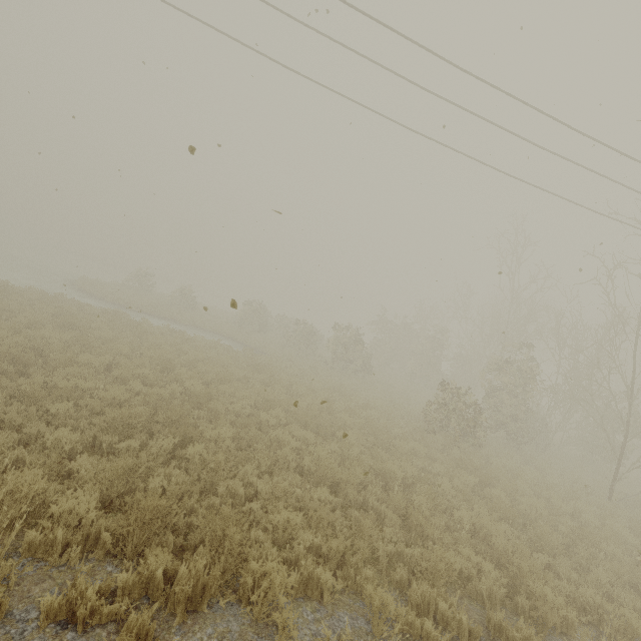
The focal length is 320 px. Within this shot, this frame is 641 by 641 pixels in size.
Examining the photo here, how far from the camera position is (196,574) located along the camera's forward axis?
151 inches

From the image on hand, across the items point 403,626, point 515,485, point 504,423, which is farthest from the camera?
point 504,423

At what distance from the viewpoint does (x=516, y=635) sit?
4527 millimetres

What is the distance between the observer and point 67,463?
17.4 ft

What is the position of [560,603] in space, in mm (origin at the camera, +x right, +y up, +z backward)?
(3991, -4707, -5332)

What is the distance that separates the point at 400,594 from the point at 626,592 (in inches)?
210

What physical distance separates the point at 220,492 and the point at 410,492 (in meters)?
5.11

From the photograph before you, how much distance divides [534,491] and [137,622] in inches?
491

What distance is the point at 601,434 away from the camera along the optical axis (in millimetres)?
17656

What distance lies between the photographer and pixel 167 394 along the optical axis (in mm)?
8930

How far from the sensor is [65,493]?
4570 millimetres

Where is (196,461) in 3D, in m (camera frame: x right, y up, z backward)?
(-2.33, -2.65, -6.03)

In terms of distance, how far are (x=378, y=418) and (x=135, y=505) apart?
437 inches

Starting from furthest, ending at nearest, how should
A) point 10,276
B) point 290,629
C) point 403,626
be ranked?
point 10,276 > point 403,626 > point 290,629

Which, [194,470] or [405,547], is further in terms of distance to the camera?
[194,470]

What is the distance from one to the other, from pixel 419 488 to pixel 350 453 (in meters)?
2.01

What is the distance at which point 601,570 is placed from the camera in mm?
7102

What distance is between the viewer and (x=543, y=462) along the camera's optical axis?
44.9 ft

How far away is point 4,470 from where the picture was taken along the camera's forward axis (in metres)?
5.14

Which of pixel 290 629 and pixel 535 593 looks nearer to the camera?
pixel 290 629

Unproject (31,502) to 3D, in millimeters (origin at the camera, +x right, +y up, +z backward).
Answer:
(-4096, -2577, -4543)
